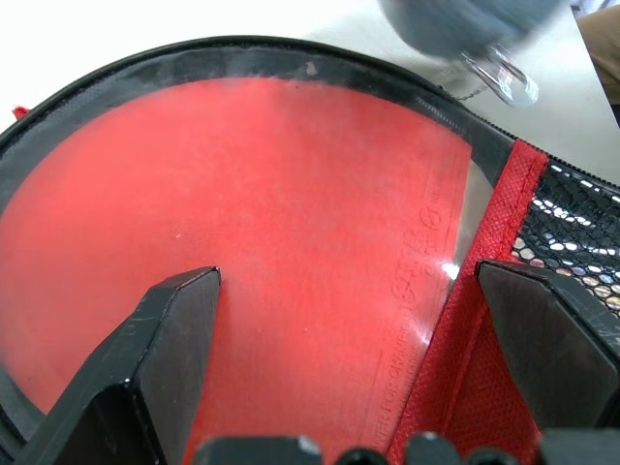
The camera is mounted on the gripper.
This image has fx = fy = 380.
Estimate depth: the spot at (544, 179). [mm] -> approximately 129 mm
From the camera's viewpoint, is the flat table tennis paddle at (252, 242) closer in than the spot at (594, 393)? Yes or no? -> no
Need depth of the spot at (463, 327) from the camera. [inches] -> approximately 4.0 in
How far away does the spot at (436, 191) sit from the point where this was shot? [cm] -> approximately 12.2 cm
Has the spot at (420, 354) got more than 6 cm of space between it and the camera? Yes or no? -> yes
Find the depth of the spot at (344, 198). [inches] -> approximately 4.7 in
